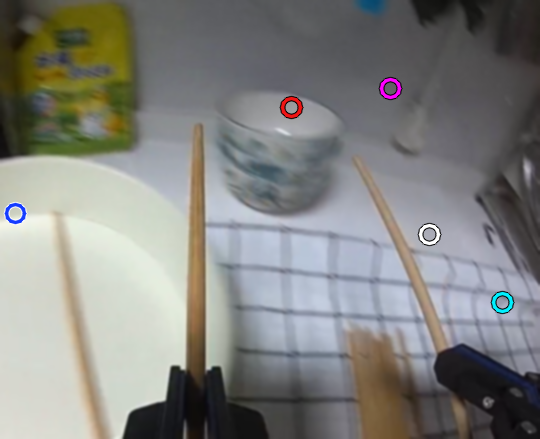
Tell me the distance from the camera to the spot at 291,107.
39.6 cm.
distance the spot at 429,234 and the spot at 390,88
19.0 cm.
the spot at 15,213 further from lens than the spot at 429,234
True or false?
False.
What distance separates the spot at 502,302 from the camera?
39.4 cm.
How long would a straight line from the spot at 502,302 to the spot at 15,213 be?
53.6 cm.
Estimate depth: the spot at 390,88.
44.4 cm.
